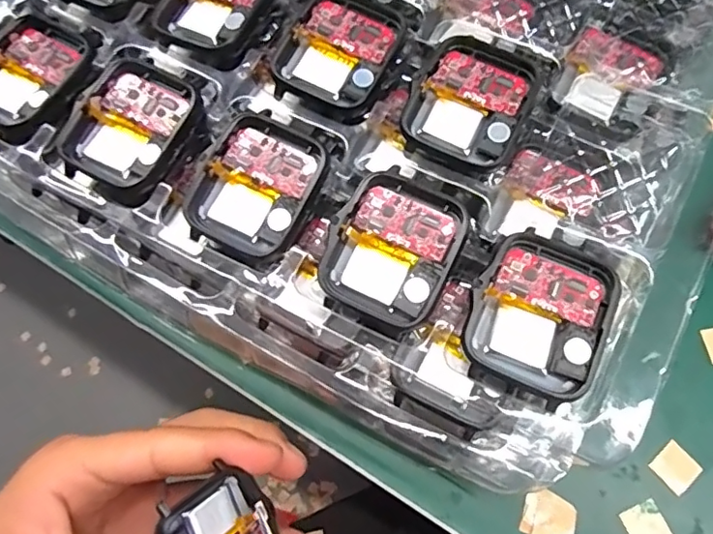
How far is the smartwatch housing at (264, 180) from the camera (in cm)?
17.6
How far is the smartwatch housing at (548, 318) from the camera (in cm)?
15.7
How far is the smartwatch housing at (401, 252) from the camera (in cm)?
16.6
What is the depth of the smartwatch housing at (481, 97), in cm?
18.2
